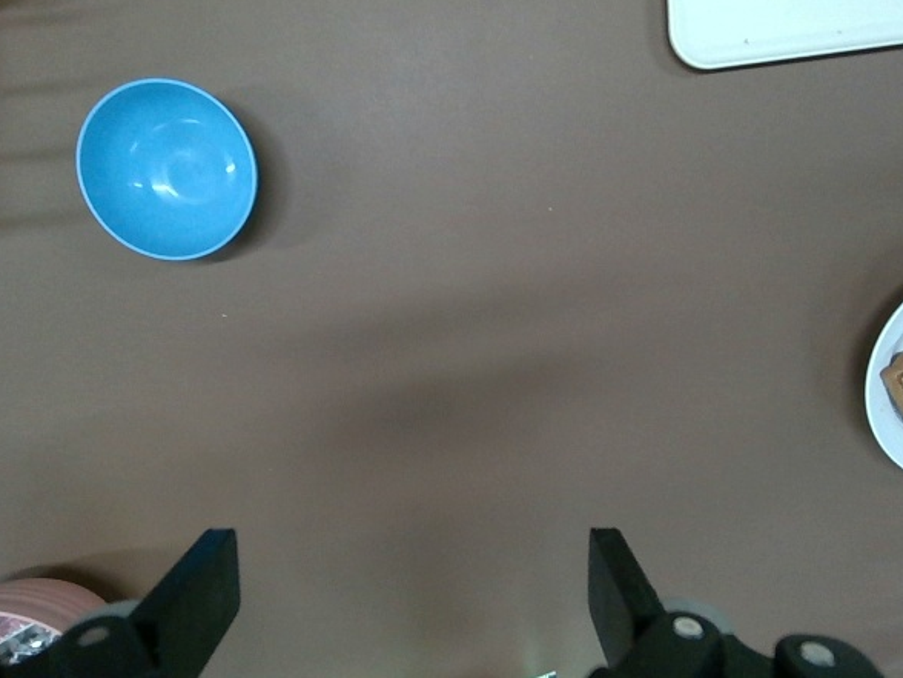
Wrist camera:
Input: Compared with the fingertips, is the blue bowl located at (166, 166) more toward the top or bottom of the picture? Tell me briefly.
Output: The blue bowl located at (166, 166) is nearer the top of the picture than the fingertips.
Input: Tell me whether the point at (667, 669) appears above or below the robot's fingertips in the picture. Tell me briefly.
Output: In the picture, the point at (667, 669) is below the robot's fingertips.
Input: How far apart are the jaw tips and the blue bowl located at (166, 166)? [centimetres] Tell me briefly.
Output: Distance from the fingertips to the blue bowl: 44.1 centimetres.
